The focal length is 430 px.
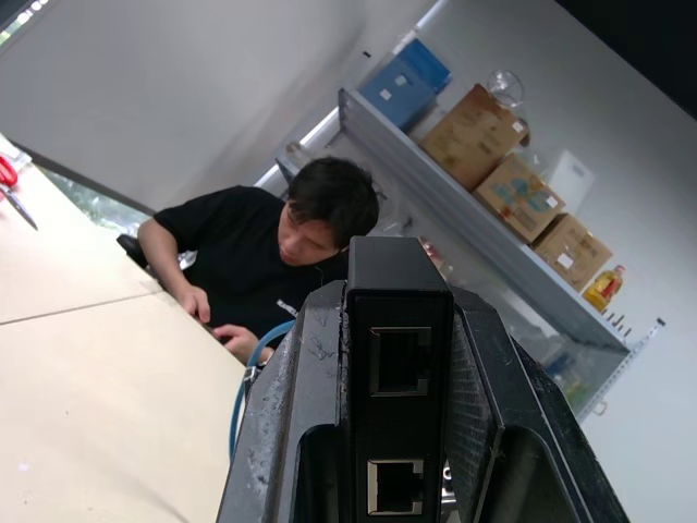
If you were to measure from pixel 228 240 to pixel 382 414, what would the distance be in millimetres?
990

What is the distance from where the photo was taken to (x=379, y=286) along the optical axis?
8.0cm

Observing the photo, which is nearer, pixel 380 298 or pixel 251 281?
pixel 380 298

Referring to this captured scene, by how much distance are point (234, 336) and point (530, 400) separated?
0.830 metres

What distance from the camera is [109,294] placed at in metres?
0.532

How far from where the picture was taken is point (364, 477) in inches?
3.31

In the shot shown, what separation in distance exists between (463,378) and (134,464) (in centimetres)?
33.1

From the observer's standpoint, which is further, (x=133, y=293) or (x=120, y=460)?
(x=133, y=293)

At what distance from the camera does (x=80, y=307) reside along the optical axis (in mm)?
454

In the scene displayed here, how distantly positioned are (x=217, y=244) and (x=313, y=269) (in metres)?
0.236

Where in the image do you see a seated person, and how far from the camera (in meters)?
(268, 256), 1.011 meters

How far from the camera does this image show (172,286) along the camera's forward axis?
910mm

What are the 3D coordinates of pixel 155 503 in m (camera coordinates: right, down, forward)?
(-0.137, 0.172, 0.304)

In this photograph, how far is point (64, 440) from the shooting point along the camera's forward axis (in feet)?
0.936

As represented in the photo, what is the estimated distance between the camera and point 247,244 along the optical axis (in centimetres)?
101.9

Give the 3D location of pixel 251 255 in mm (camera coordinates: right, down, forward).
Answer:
(-226, -20, 1010)

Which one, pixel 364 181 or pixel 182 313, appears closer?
pixel 182 313

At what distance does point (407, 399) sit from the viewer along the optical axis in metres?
0.080
